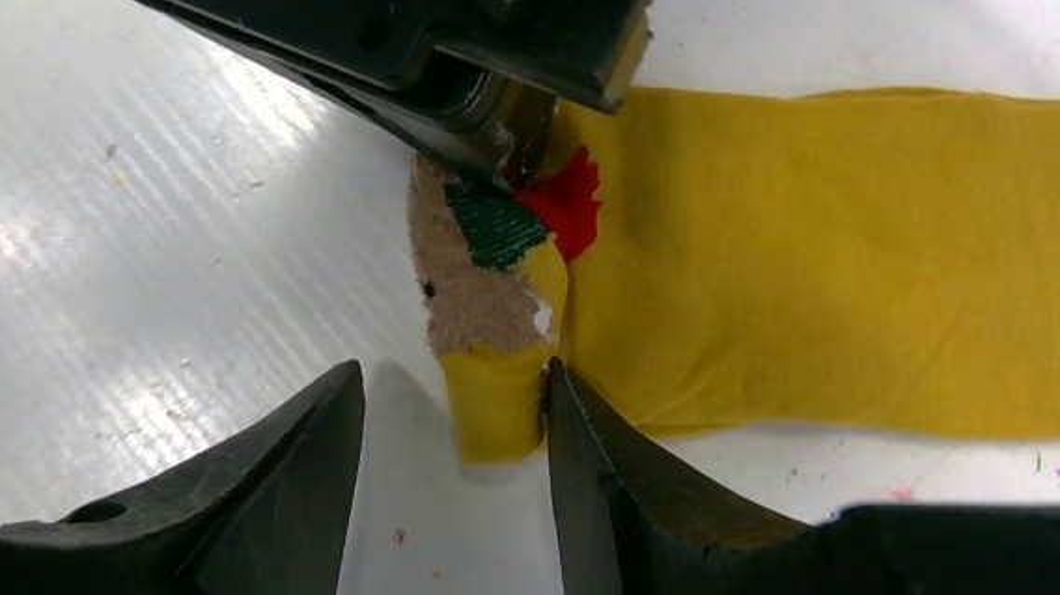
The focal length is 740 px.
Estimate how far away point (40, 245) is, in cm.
16.2
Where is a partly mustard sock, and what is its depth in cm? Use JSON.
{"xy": [730, 258], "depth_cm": 16.1}
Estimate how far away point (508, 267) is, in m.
0.15
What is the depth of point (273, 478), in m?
0.09
